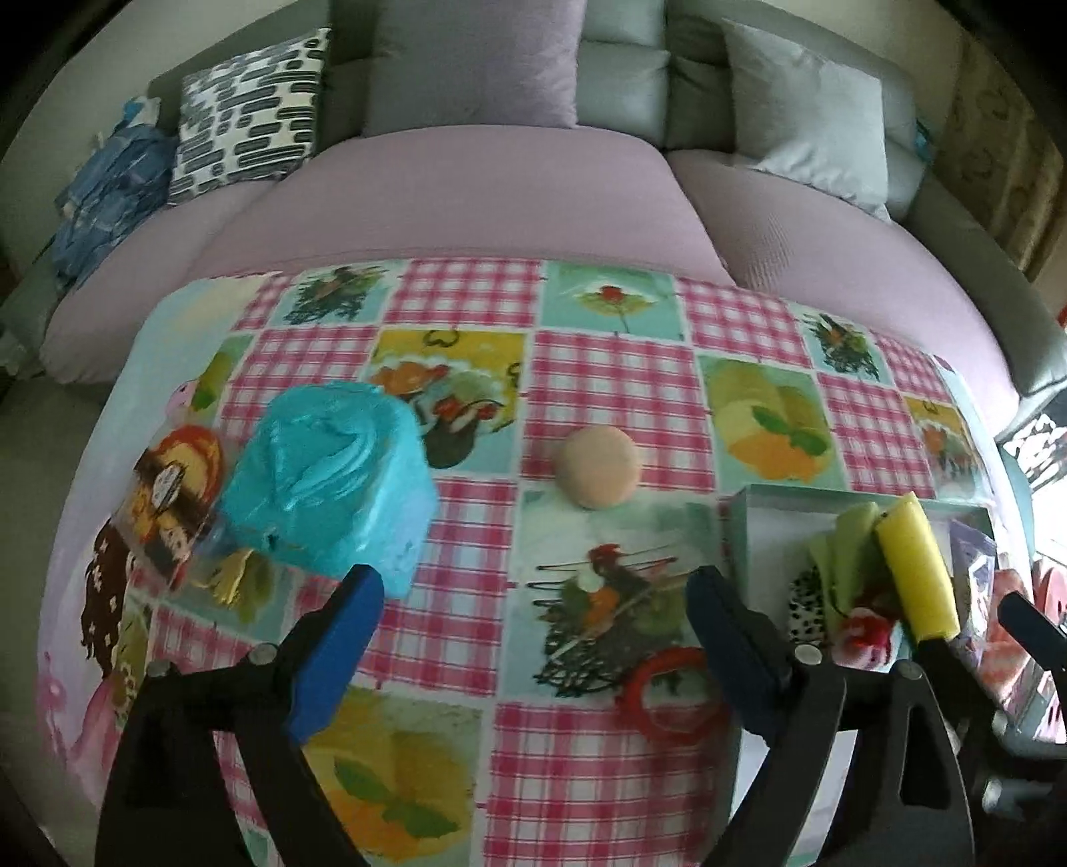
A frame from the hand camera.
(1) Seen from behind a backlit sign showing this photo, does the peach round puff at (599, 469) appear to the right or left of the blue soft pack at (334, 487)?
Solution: left
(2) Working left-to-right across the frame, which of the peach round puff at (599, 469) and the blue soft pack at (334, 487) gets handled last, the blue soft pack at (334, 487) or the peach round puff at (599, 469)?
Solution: the peach round puff
